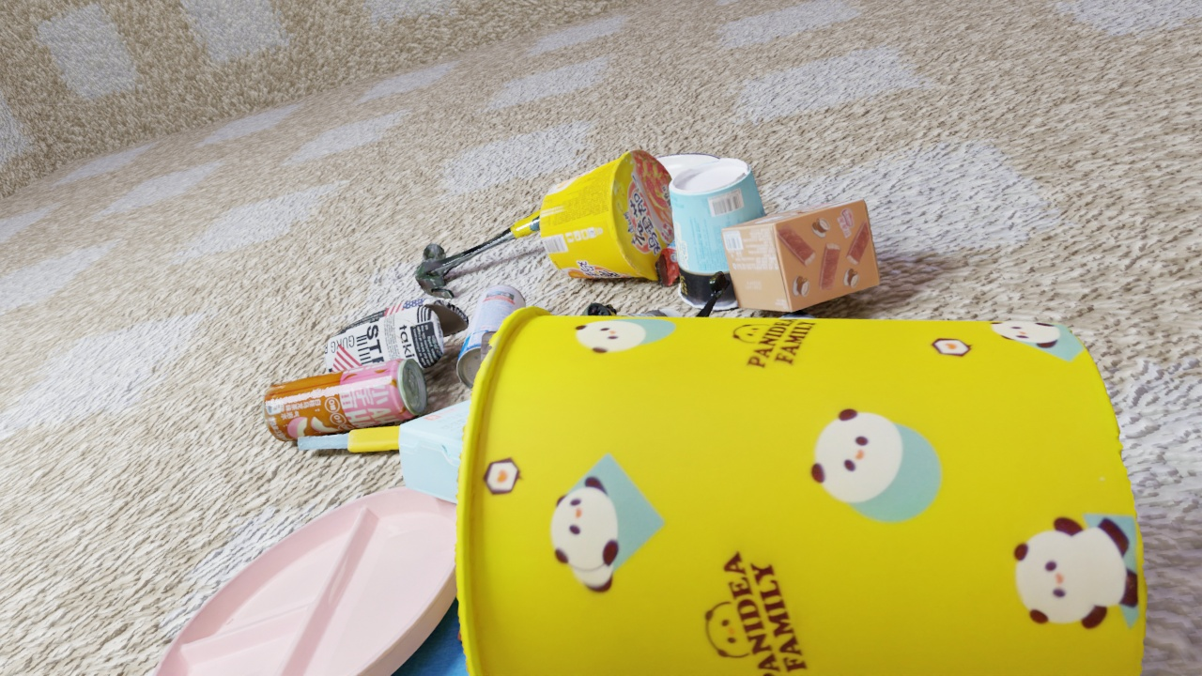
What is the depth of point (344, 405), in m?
0.79
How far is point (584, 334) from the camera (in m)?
0.69
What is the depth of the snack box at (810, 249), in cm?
76.2
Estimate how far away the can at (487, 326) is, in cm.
85.4
